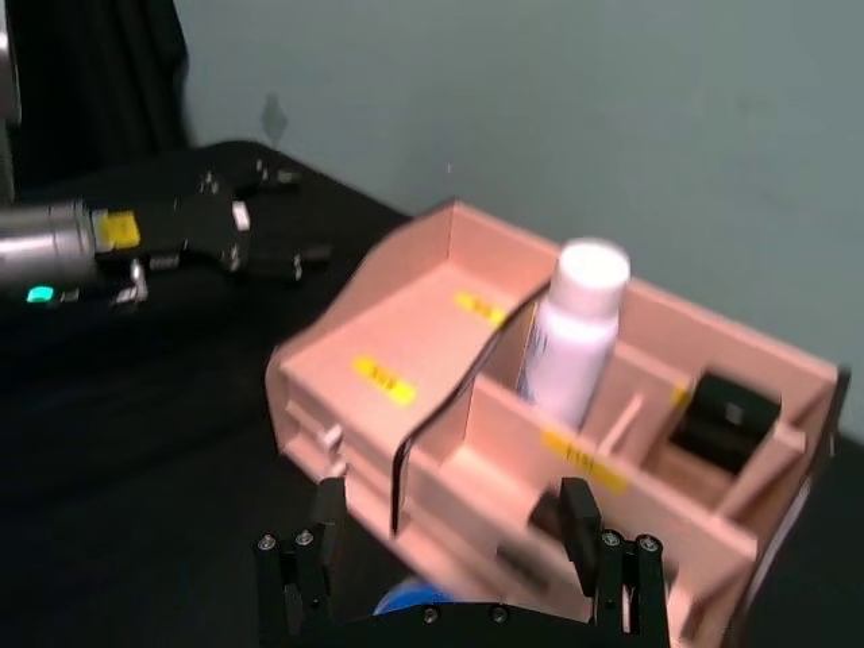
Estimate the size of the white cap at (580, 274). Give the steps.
True size ≈ 3.3 cm
Opposite edges: (556, 267), (624, 288)
Apparent size = √((624 - 556)² + (288 - 267)²) = 71 px
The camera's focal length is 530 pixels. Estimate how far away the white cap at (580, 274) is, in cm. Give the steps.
Distance from the camera = focal length × true size / apparent size = 530 × 3.3 / 71 = 24.6 cm
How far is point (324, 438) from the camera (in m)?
0.326
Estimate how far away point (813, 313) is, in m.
0.424
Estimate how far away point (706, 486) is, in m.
0.273
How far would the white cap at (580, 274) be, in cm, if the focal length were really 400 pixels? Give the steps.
Distance from the camera = focal length × true size / apparent size = 400 × 3.3 / 71 = 18.6 cm
